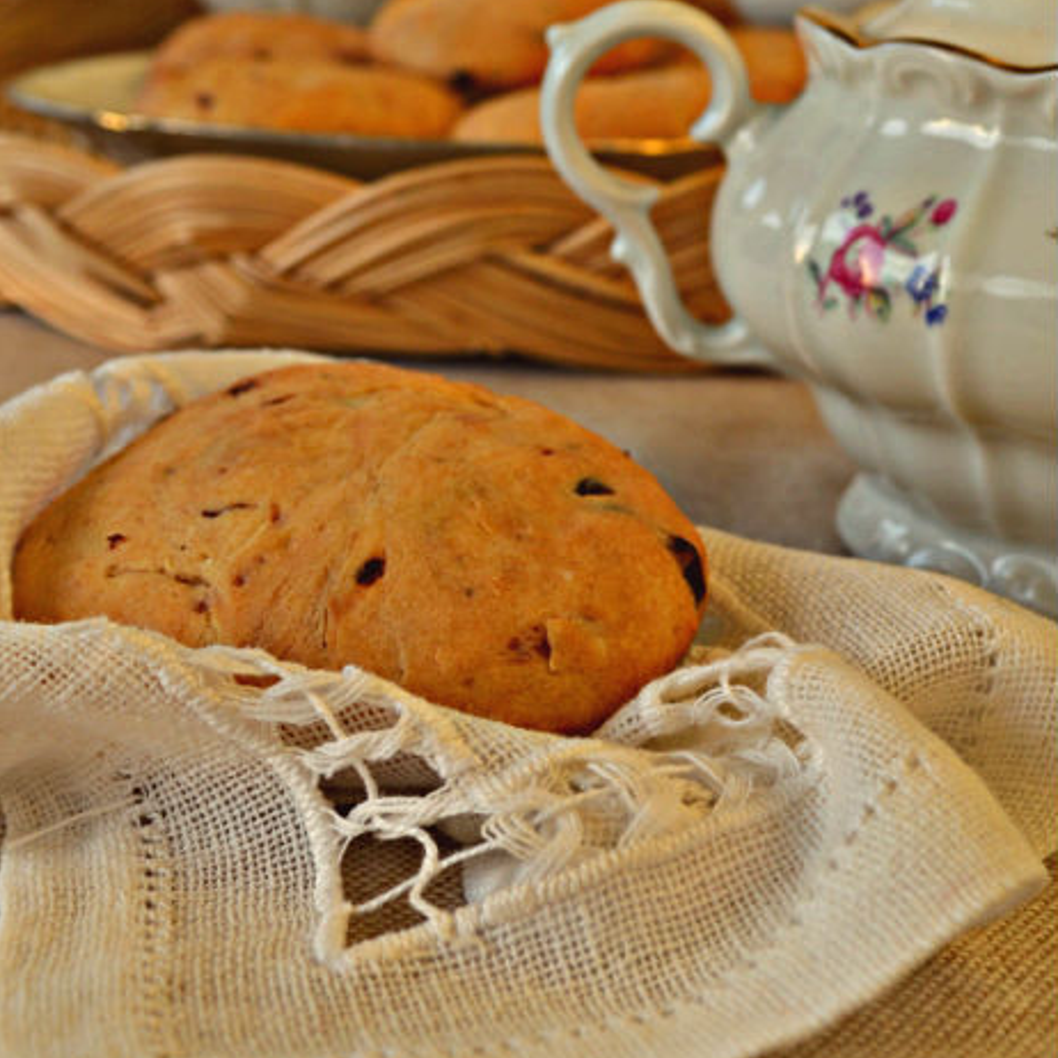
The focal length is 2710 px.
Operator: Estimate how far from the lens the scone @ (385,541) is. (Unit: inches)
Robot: 16.4 in
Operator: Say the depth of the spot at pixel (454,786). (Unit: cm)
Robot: 39.4 cm
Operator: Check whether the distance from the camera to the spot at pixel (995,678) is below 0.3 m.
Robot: No
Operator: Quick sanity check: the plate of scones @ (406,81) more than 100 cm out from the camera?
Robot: No
